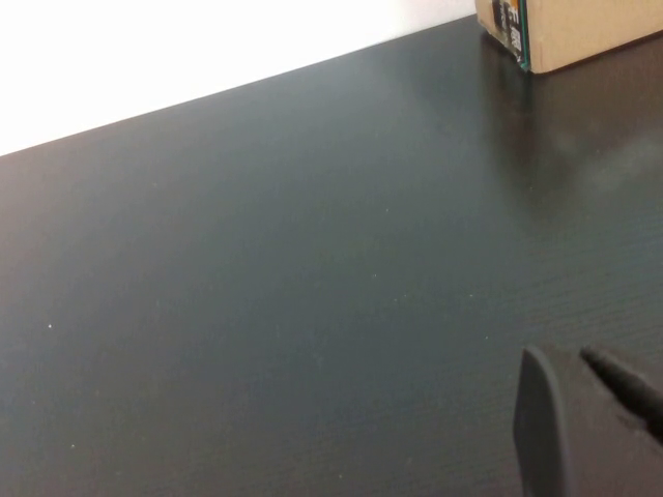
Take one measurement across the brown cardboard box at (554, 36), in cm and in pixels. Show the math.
Real size ~ 10.7 cm
Edges: (492, 36), (645, 36)
Size in the image = 645 - 492 = 153 px
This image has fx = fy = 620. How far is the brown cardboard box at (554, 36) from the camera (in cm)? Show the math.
Depth = focal length * real size / size in the image = 620 * 10.7 / 153 = 43.4 cm
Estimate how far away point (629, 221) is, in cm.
32.0
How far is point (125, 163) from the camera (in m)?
0.538
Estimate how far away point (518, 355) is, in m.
0.284
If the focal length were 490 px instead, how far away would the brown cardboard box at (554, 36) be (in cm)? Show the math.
Depth = focal length * real size / size in the image = 490 * 10.7 / 153 = 34.3 cm
